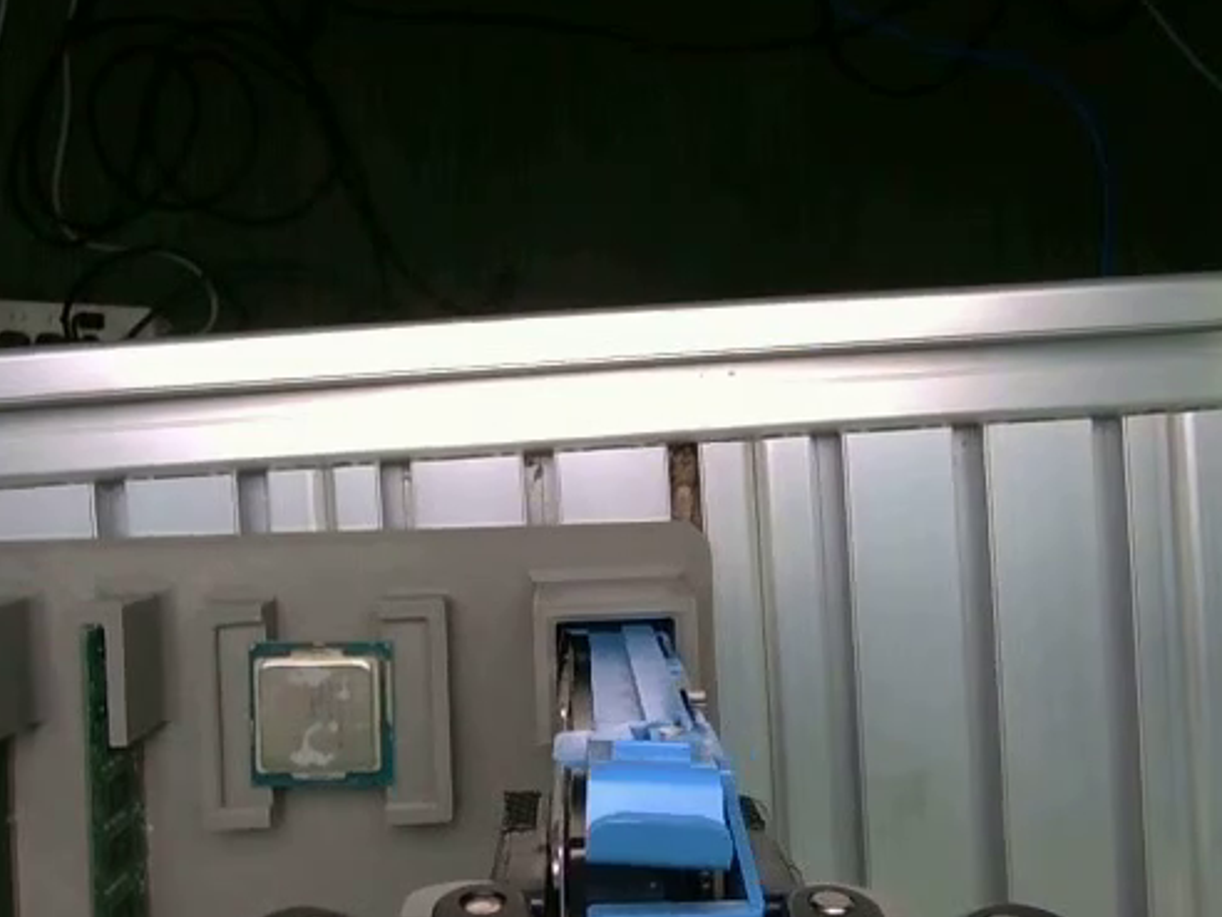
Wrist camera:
Planning a pinch grasp on the processor: how wide is it? A rough figure will do. Reply in plain English.

I'd say 4 centimeters.

How far is the processor at x=321, y=716 to the disk at x=629, y=679? A rough figure will do. Reply in plain English.

Best guess: 10 centimeters.

What's the distance to the grey fixture tray from the camera position? A rough figure will do. Reply in plain English.

Close to 26 centimeters.

